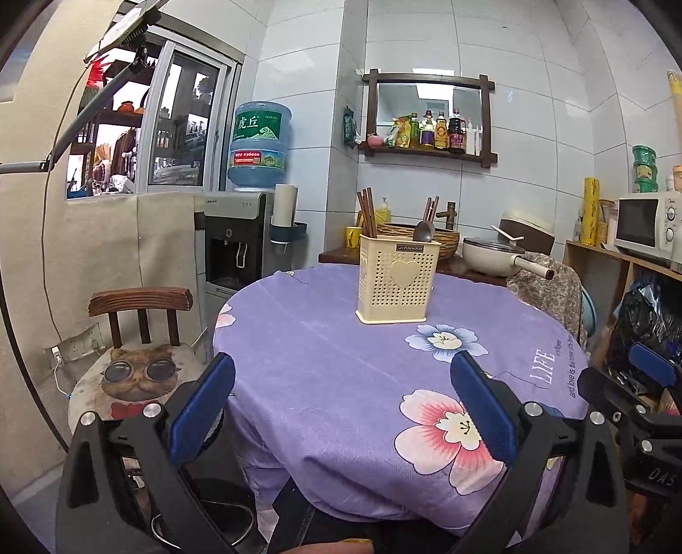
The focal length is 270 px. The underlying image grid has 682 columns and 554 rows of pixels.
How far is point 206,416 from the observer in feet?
0.26

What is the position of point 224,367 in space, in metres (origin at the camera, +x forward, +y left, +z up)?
(0.098, 0.048, -0.037)

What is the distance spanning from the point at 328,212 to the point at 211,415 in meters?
1.17

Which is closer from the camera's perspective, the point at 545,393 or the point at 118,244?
the point at 545,393

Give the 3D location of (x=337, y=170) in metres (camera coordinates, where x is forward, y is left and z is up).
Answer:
(1.205, 0.018, 0.511)

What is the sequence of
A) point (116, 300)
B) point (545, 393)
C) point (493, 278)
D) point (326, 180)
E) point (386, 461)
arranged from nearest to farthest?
point (386, 461) → point (545, 393) → point (116, 300) → point (493, 278) → point (326, 180)

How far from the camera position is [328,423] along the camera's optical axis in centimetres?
23.5

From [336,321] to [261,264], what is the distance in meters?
0.66

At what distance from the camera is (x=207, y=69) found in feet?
2.92

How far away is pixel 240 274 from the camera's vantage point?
1090 mm

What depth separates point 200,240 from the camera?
108.9cm

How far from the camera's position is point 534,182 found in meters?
1.13

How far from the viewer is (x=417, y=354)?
1.249 ft

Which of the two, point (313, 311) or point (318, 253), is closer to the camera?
point (313, 311)

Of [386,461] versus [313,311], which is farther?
[313,311]

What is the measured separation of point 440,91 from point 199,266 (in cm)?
160.3

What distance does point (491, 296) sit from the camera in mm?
646

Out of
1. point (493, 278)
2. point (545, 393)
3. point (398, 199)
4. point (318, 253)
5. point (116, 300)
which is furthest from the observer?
point (398, 199)

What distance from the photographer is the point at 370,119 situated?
1.35 m

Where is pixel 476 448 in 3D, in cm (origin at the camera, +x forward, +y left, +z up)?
(19.2, -12.9, -16.5)

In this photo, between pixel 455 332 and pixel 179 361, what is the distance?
54.7 cm

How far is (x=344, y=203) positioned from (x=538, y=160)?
115.4 cm

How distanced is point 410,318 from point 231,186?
1035mm
